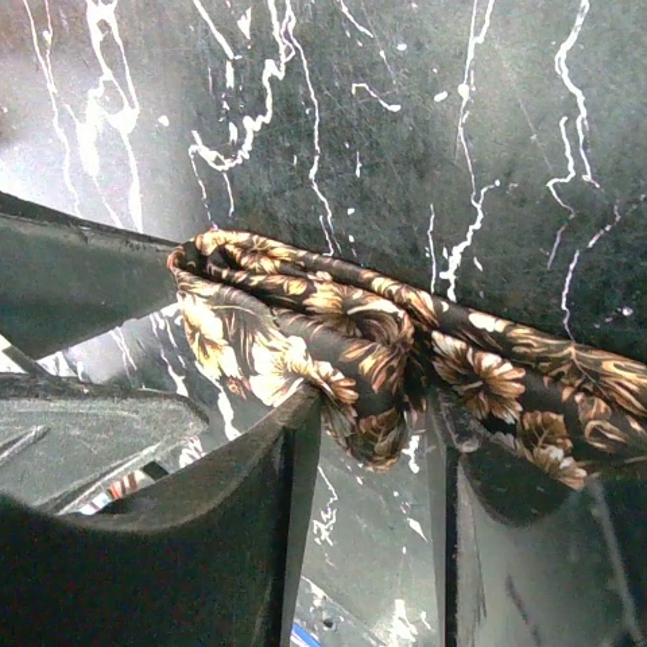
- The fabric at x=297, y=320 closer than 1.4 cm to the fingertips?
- No
